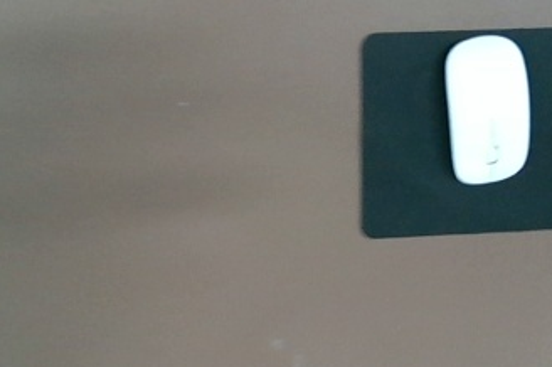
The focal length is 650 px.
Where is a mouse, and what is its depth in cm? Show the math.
Pixel: (488, 110)
Endpoints: (487, 36), (487, 182)
Size in pixels = 182 − 36 = 146 px
Actual size ≈ 11.1 cm
Depth = focal length × actual size / size in pixels = 650 × 11.1 / 146 = 49.4 cm
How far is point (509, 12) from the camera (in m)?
0.475
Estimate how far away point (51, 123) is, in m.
0.481
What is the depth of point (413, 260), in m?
0.542
